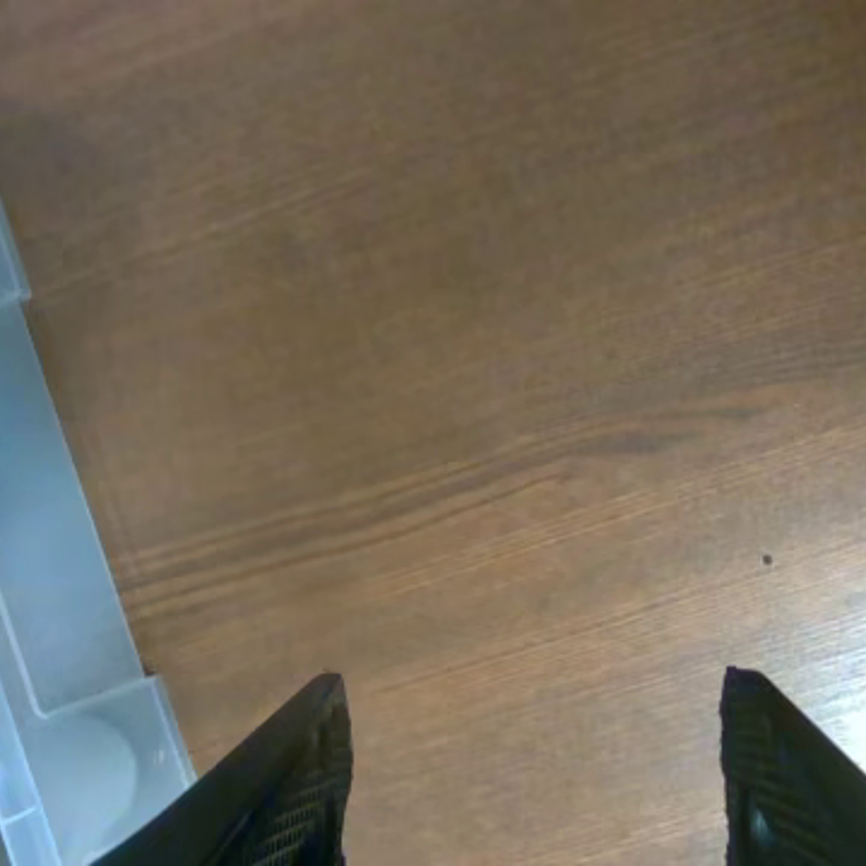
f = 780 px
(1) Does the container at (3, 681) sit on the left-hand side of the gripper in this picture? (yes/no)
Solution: Yes
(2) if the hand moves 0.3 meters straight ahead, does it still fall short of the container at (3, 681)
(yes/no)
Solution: No
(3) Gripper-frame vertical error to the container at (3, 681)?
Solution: Down 0.119 meters
